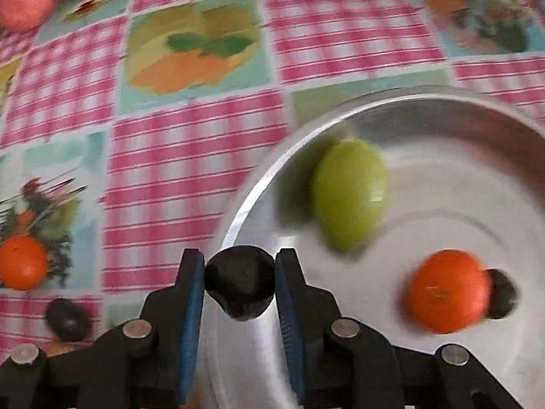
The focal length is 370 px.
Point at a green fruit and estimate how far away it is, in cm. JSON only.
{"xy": [351, 179], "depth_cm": 16.6}
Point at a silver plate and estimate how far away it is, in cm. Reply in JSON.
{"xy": [483, 182], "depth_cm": 17.8}
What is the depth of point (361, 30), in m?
0.248
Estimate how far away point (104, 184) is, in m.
0.234
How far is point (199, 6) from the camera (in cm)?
29.7
